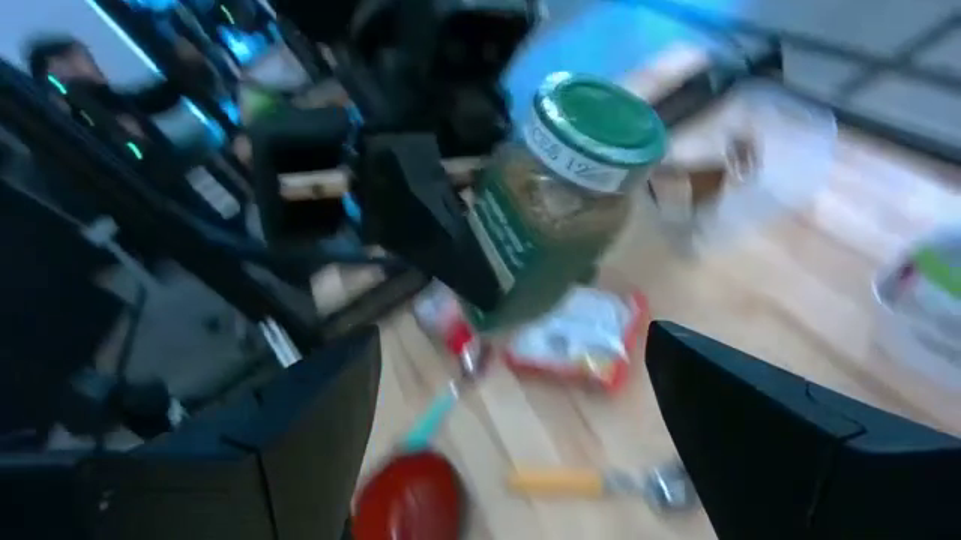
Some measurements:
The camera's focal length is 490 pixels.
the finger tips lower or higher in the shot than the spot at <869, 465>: higher
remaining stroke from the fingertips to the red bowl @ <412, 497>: 26.5 cm
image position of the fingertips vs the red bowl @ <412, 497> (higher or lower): higher
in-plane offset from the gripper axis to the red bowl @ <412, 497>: left: 7.4 cm; down: 31.8 cm
